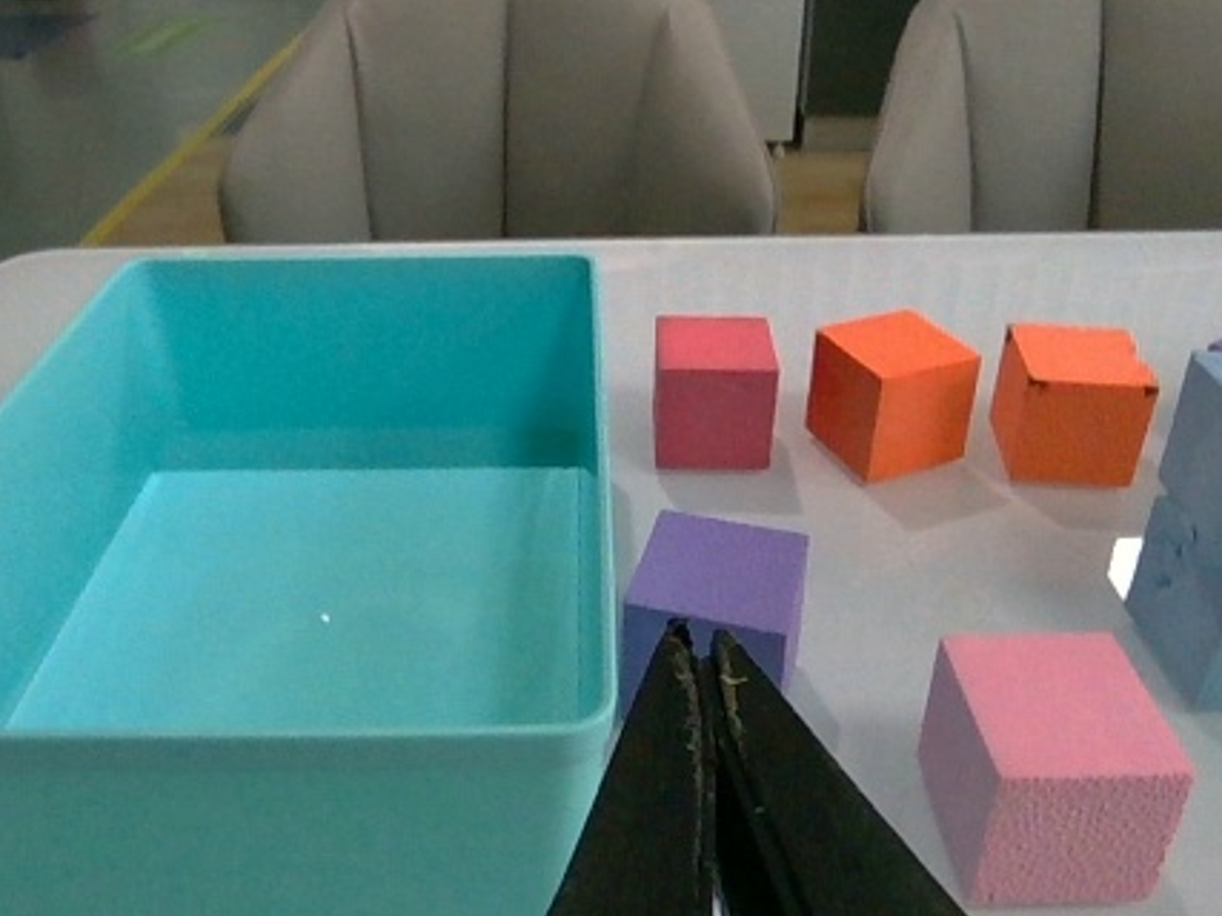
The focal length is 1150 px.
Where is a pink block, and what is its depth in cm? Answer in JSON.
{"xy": [1057, 771], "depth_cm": 33.3}
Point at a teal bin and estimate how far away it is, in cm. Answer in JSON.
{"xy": [230, 648], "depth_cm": 47.8}
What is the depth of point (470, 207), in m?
1.083
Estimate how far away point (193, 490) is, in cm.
57.7
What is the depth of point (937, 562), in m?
0.525
